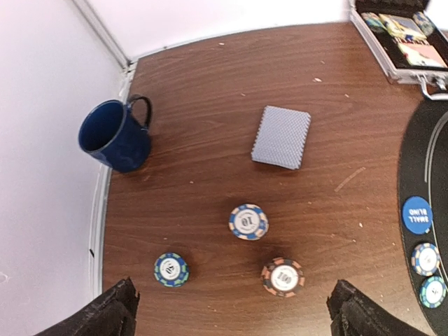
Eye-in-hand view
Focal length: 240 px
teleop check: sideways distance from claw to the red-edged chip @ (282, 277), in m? 0.050 m to the right
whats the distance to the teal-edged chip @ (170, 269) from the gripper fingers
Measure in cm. approximately 19.3 cm
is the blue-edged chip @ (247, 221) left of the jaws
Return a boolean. false
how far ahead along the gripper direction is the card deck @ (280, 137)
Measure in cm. approximately 23.5 cm
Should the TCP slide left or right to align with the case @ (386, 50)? right
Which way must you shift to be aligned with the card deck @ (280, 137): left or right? right
